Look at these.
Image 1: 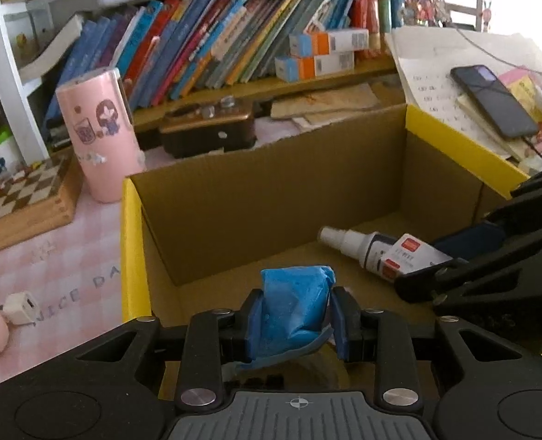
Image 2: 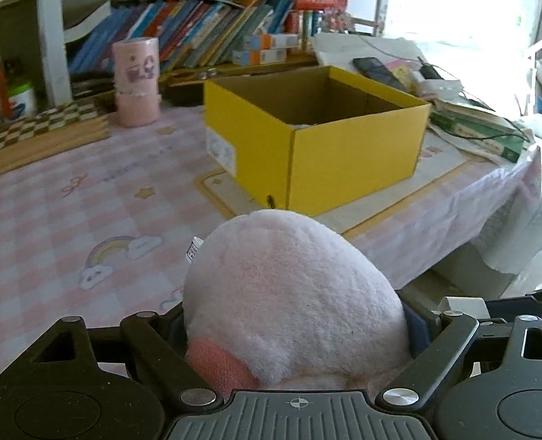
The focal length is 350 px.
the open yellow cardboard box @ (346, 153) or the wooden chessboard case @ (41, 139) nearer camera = open yellow cardboard box
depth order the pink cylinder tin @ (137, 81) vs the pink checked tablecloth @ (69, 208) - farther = pink cylinder tin
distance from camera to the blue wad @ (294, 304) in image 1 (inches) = 5.3
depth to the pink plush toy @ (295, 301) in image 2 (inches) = 3.7
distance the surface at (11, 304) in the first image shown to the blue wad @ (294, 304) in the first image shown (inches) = 11.9
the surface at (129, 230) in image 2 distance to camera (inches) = 14.7
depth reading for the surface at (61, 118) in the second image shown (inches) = 21.0
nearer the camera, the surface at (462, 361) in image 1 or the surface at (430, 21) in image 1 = surface at (462, 361) in image 1
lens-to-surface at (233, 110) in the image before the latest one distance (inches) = 17.7
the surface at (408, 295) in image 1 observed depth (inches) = 6.9
